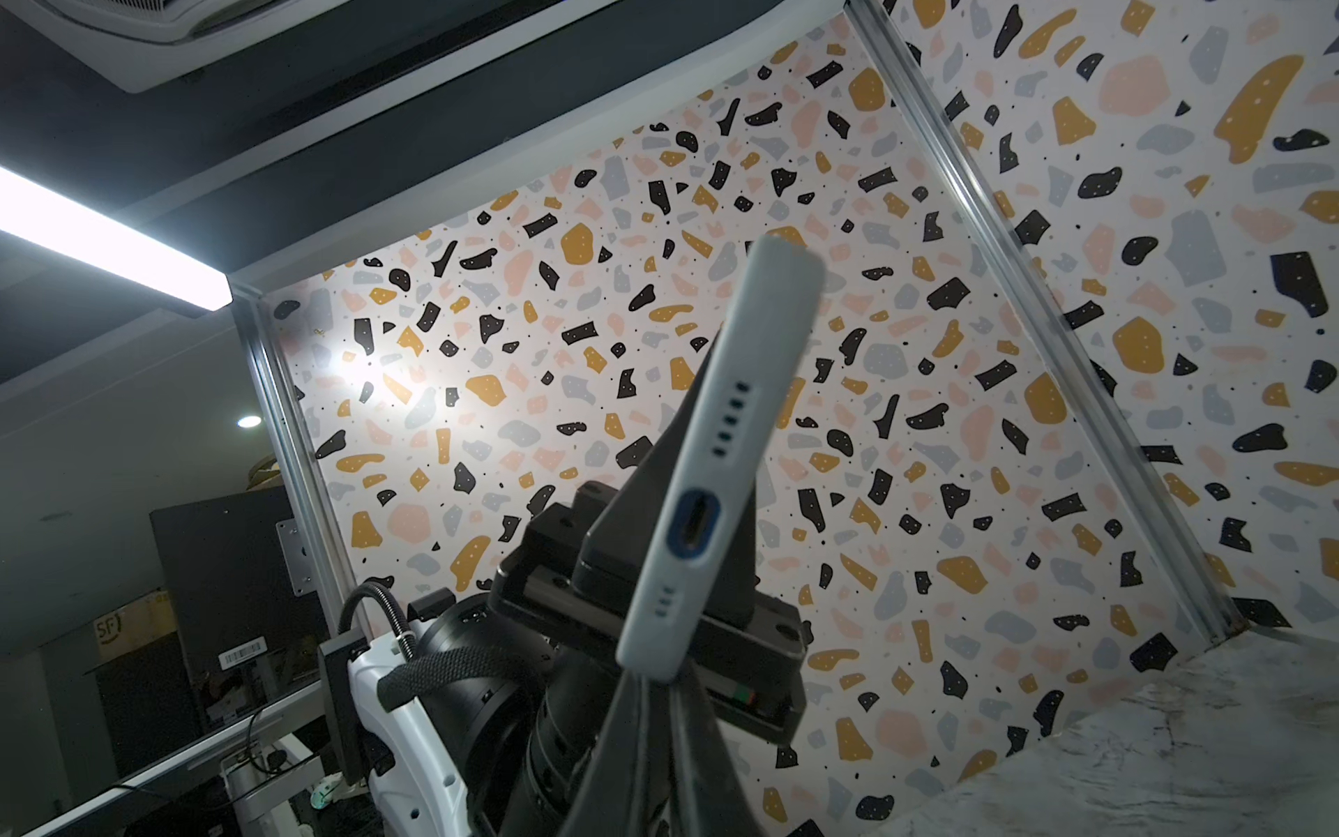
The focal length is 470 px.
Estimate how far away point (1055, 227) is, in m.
0.598
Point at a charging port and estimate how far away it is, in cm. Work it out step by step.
Position in the image: (699, 507)
Opposite edges: (681, 557), (704, 491)
Size in the image = sqrt((704 - 681)^2 + (557 - 491)^2) = 70 px
Actual size: about 1.0 cm
Distance from the camera = focal length * actual size / size in the image = 470 * 1.0 / 70 = 6.7 cm
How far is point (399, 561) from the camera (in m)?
0.658
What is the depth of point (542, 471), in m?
0.681
